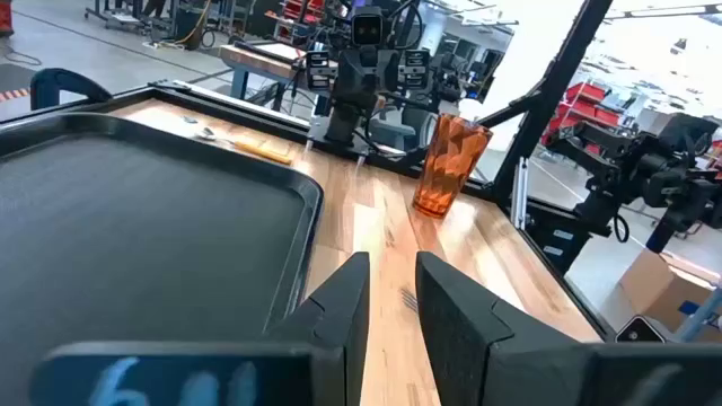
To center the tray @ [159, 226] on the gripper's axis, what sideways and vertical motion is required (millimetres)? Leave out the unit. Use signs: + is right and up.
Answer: [-215, -87]
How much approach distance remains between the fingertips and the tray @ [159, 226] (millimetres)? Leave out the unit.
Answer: 238
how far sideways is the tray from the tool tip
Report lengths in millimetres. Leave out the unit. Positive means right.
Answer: -215
